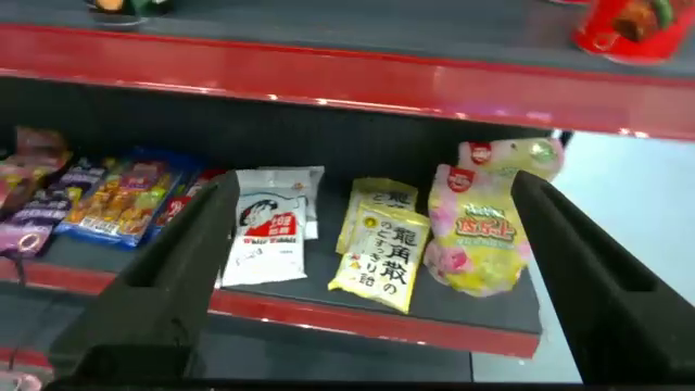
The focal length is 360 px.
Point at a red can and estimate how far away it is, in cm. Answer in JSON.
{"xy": [633, 30], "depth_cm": 23.3}
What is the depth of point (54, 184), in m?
0.736
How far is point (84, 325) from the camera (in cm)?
6.7
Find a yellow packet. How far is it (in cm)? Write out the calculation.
Position in the image: (380, 262)
Opposite edges: (351, 244), (418, 265)
Size in pixels = √((418 - 351)² + (265 - 244)²) = 70 px
True size ≈ 11.8 cm
Depth = focal length · true size / size in pixels = 360 · 11.8 / 70 = 60.7 cm
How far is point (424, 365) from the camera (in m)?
0.893
